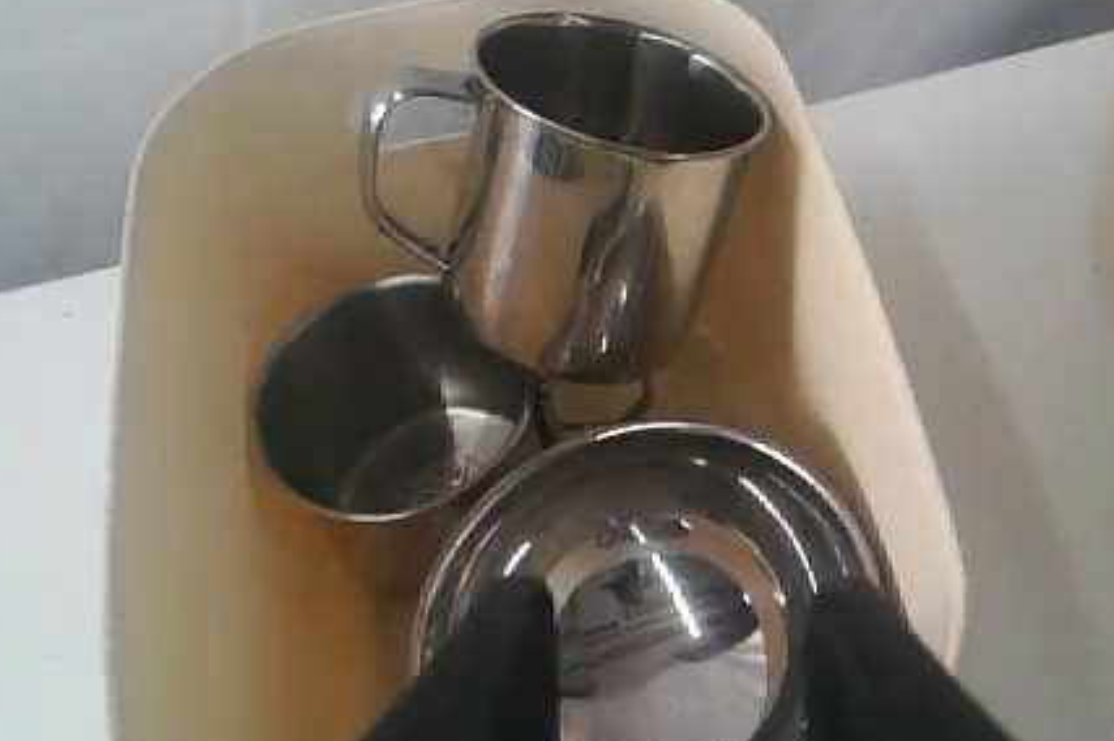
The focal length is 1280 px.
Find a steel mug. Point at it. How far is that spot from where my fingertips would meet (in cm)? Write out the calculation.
Where the fingertips would meet: at (684, 668), depth: about 12.0 cm
Steel mug: at (606, 233), depth: about 33.4 cm
Ahead = object depth - fingertip depth = 33.4 - 12.0 = 21.4 cm
Right of the fingertips: about -1.7 cm
Down from the fingertips: about -5.6 cm
Straight-line distance = sqrt(ahead^2 + right^2 + down^2) = sqrt(21.4^2 + (-1.7)^2 + (-5.6)^2) = 22.2 cm
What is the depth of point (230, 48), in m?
0.51
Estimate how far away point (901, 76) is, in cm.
60.8
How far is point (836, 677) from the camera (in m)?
0.10
